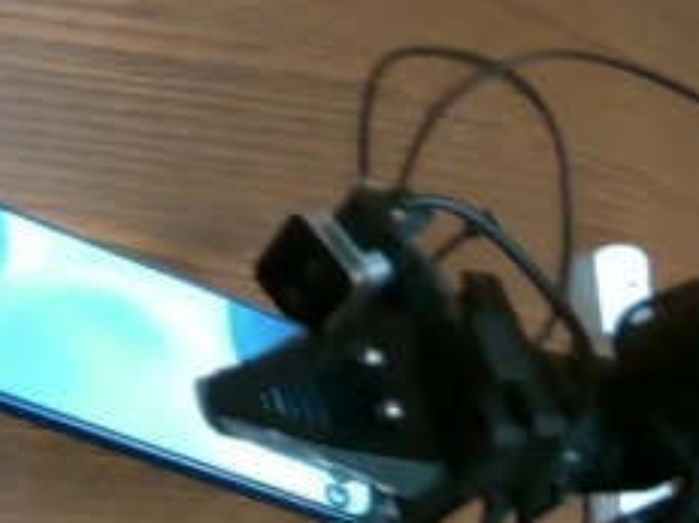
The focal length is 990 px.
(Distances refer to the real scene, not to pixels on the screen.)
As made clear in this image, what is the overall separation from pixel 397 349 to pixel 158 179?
0.23 m

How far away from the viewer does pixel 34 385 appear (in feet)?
0.89

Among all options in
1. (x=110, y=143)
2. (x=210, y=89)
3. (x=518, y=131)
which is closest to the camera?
(x=110, y=143)

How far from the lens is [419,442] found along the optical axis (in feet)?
1.03

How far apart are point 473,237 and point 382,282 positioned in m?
0.31

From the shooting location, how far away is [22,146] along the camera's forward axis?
0.46 m

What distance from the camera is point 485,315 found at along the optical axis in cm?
32.1

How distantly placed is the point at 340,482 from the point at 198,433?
0.168 feet

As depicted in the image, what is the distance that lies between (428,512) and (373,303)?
0.07 metres

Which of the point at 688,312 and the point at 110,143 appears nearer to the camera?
the point at 688,312

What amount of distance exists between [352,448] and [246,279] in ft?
0.81

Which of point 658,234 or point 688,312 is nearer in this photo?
point 688,312

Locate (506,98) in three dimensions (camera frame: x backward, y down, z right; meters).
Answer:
(-0.704, -0.107, 0.100)

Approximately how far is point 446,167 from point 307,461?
0.38 metres

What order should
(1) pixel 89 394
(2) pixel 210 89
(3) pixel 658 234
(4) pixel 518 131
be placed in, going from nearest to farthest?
1. (1) pixel 89 394
2. (2) pixel 210 89
3. (4) pixel 518 131
4. (3) pixel 658 234

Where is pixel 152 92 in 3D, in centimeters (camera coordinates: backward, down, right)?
(-51.6, -8.8, -10.4)

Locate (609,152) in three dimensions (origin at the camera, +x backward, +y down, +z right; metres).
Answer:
(-0.775, -0.076, 0.183)

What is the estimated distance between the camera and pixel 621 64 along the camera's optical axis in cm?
79.6

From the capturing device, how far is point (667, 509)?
0.36 m

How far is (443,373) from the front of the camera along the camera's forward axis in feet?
1.05

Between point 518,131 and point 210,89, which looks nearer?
point 210,89

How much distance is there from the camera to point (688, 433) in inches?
14.05

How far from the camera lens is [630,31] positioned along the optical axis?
2.657 ft
